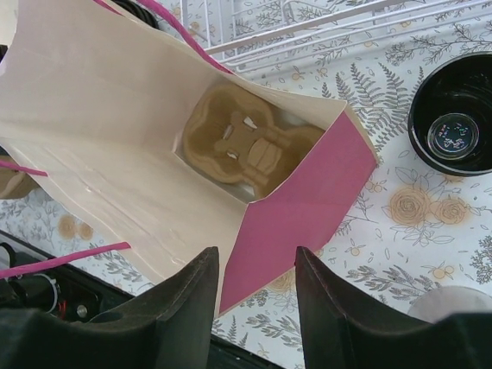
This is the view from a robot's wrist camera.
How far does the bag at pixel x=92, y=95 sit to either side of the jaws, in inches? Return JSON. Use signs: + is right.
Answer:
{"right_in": -5.0}
